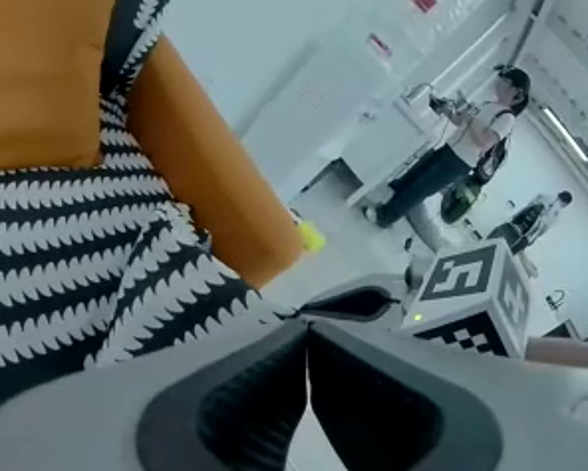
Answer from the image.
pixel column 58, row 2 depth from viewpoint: 31.6 cm
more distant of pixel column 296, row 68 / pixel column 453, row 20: Pixel column 296, row 68
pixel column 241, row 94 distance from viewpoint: 109.2 cm
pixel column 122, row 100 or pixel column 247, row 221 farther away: Pixel column 122, row 100
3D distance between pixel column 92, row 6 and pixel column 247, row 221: 47.8 cm
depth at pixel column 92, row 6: 36.9 cm
